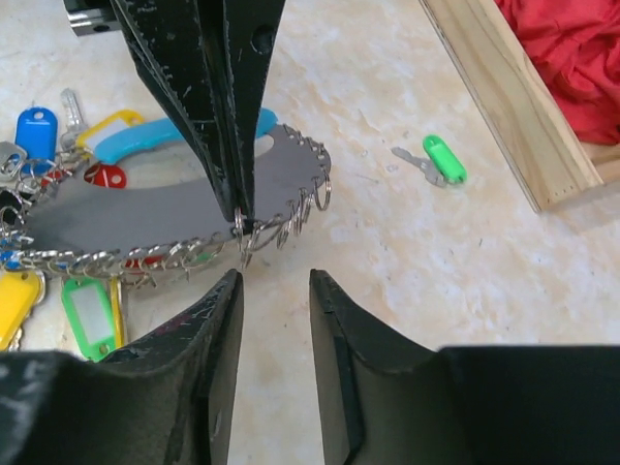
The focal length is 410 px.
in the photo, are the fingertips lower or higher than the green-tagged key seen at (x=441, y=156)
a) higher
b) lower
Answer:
b
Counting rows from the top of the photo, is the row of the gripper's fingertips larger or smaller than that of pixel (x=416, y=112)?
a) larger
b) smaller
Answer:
a
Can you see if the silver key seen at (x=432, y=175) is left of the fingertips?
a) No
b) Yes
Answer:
a
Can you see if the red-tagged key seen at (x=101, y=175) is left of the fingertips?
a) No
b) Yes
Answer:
b
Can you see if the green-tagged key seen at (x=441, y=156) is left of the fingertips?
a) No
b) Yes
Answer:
a
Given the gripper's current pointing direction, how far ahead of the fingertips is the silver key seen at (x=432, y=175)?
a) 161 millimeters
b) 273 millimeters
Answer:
a
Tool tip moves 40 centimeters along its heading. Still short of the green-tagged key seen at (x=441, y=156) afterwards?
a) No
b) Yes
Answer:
a
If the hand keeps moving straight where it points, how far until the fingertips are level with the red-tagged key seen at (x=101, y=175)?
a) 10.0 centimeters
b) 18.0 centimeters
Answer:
a
